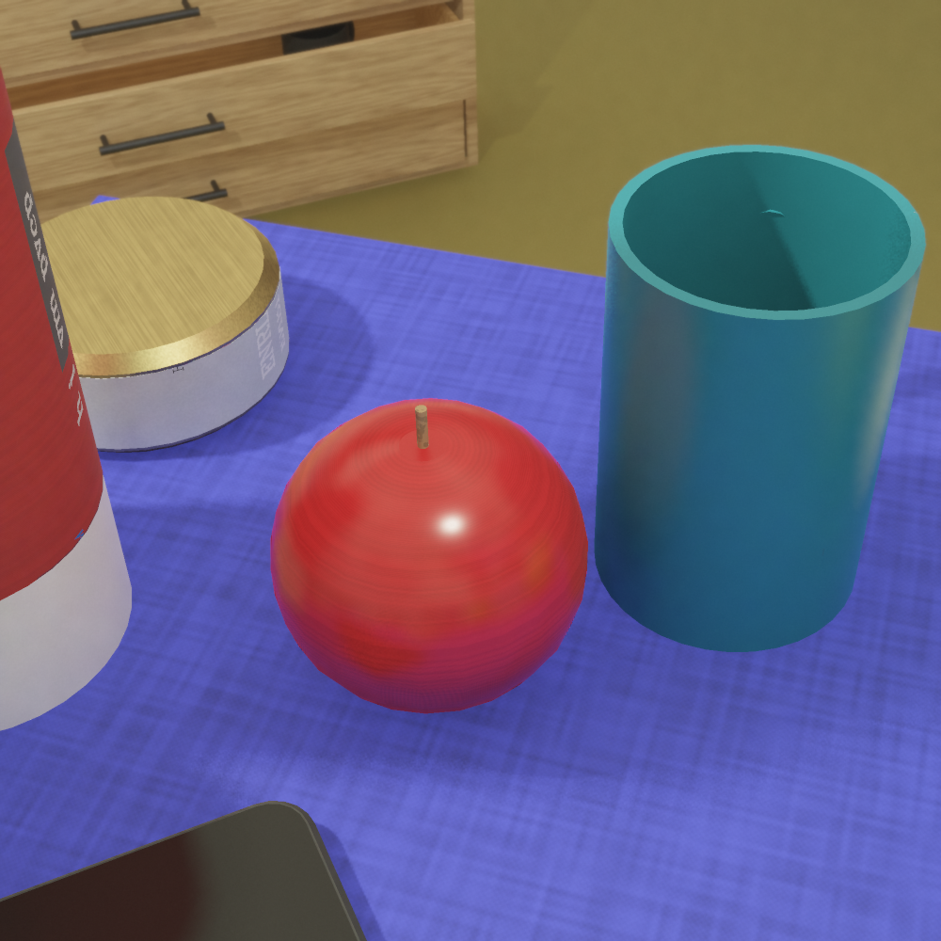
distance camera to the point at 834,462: 33.3 centimeters.
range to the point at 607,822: 33.5 centimeters.
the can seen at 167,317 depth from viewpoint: 41.6 centimeters.
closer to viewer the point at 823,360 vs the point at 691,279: The point at 823,360.
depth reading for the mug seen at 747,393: 31.6 centimeters.
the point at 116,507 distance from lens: 41.2 centimeters.
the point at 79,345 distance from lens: 40.8 centimeters.
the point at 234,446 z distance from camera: 43.0 centimeters.
